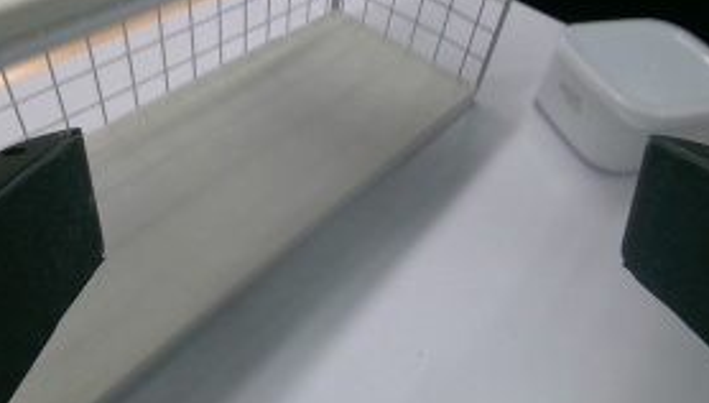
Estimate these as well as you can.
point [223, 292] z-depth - 29 centimetres
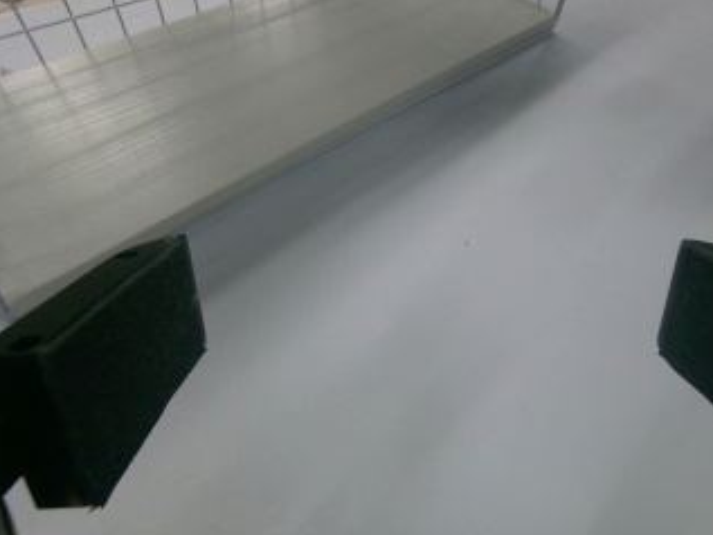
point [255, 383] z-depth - 20 centimetres
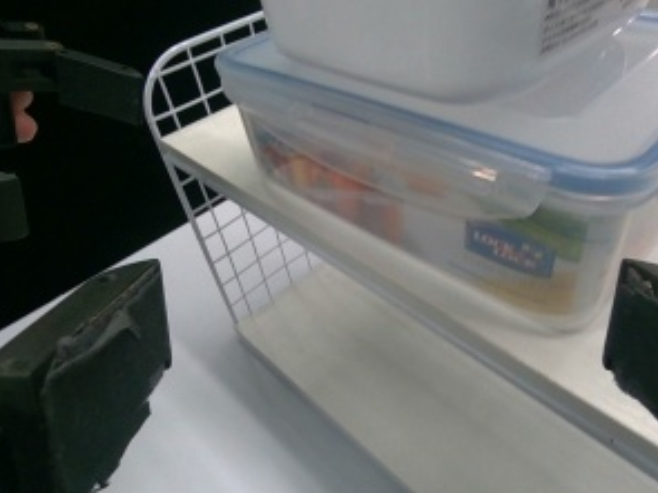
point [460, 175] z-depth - 14 centimetres
